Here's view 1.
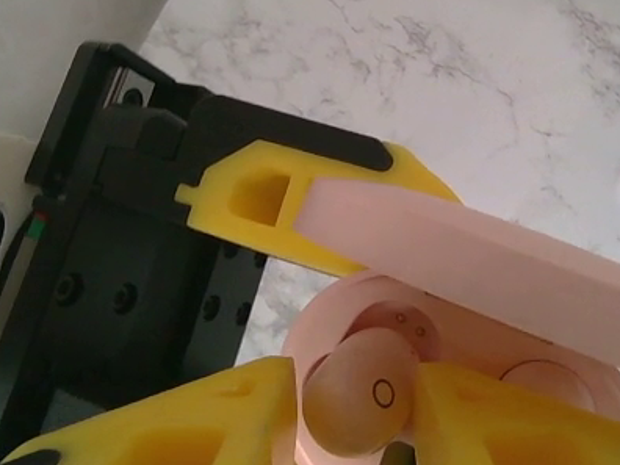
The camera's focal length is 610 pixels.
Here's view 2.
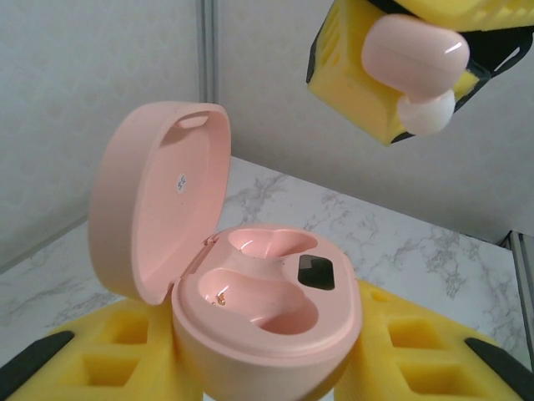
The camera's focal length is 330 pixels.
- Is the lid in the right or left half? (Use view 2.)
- Left.
